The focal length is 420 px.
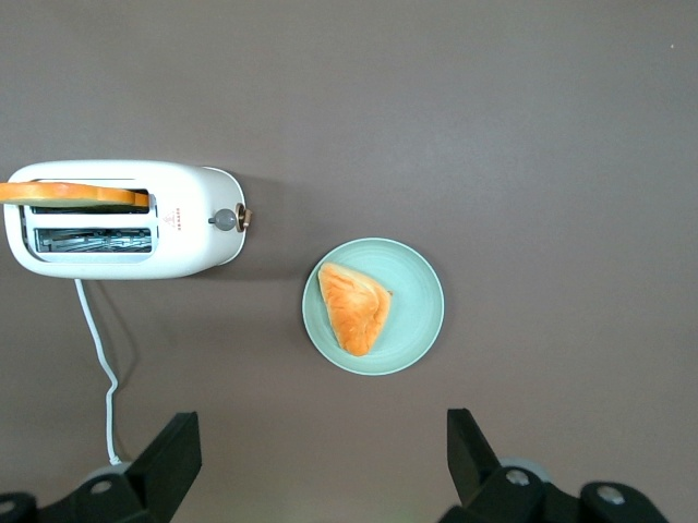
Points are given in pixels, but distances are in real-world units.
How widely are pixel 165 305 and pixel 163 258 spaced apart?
8.04 inches

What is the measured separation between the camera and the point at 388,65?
1.878 ft

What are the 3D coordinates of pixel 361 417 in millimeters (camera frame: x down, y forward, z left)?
(239, 645, -12)

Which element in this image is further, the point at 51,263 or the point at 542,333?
the point at 542,333

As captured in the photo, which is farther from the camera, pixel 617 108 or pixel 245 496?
pixel 245 496

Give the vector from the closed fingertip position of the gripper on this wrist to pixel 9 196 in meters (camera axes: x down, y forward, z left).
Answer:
(-0.112, 0.214, 0.295)

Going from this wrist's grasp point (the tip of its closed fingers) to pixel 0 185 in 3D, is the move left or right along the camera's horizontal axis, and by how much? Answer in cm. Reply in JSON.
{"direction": "left", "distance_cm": 30.3}

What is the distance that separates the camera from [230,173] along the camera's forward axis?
0.597 meters

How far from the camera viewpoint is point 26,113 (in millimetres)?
590

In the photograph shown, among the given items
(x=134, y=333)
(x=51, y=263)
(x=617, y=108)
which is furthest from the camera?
(x=134, y=333)

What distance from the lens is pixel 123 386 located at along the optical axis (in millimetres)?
645

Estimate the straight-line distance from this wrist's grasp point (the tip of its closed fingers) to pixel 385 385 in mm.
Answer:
503

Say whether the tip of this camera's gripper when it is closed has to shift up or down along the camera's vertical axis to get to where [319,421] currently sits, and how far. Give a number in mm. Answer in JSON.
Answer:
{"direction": "down", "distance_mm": 192}

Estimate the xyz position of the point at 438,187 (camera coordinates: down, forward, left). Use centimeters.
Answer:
(-10.5, 59.4, -12.0)

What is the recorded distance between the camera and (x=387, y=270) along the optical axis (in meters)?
0.607

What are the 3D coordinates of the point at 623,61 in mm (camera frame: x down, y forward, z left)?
(-274, 566, -367)

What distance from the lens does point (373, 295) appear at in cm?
57.5

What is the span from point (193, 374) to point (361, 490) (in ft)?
1.054

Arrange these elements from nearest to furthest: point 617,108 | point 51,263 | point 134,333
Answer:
point 51,263 < point 617,108 < point 134,333

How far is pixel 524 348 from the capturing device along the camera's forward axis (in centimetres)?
62.5

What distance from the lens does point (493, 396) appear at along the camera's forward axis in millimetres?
636

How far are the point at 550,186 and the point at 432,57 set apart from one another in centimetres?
24.4

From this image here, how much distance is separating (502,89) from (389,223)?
239 mm

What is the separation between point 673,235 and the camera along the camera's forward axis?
0.597m

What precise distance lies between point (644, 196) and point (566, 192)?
11.0 centimetres

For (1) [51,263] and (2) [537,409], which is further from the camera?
(2) [537,409]

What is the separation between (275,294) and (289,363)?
0.108 metres
